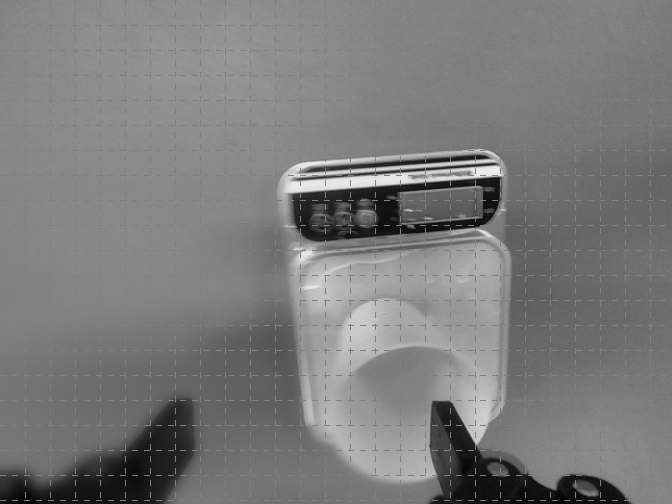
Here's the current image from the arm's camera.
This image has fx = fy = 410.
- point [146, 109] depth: 25 cm
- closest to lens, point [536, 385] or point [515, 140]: point [515, 140]
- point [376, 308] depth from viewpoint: 26 cm
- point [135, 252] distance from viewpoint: 28 cm
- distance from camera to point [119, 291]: 28 cm
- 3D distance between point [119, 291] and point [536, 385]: 34 cm
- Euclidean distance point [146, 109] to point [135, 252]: 9 cm
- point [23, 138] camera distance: 25 cm
